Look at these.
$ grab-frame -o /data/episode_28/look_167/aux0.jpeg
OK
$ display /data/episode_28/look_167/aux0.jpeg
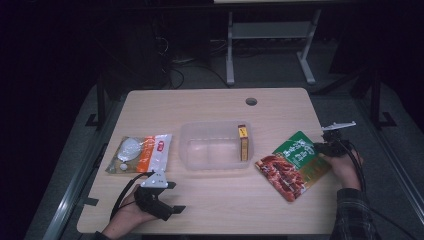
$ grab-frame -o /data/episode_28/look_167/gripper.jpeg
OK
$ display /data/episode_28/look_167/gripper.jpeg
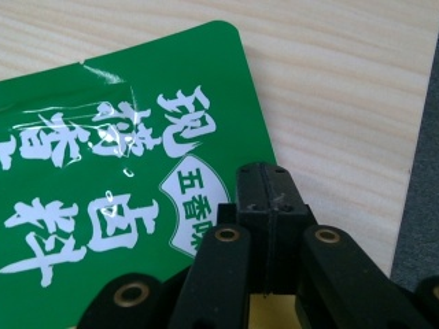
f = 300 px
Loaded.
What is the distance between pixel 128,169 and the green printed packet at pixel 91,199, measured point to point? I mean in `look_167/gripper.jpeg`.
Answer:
18 mm
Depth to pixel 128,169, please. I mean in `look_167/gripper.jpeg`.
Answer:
123 mm
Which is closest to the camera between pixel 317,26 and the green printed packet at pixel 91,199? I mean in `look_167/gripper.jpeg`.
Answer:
the green printed packet at pixel 91,199
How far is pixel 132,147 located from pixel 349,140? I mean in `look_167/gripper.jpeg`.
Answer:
92 mm
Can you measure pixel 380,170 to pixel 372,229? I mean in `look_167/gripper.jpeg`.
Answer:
26 mm
